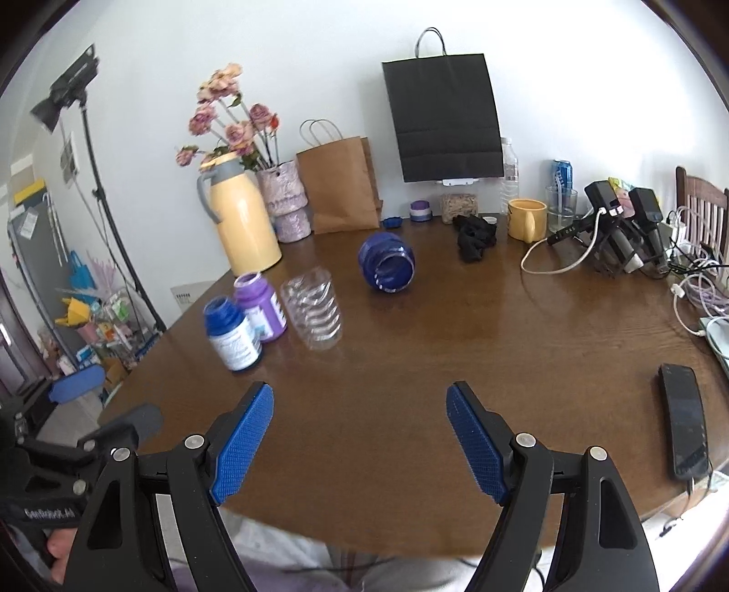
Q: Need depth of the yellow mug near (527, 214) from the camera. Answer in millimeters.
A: 482 millimeters
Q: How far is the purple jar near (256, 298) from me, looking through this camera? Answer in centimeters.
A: 38 centimeters
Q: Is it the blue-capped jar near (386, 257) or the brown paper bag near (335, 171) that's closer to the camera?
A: The blue-capped jar
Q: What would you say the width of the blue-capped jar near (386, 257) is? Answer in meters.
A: 0.09 meters
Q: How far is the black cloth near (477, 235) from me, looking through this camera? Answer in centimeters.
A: 52 centimeters
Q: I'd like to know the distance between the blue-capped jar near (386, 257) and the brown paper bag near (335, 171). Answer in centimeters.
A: 43 centimeters
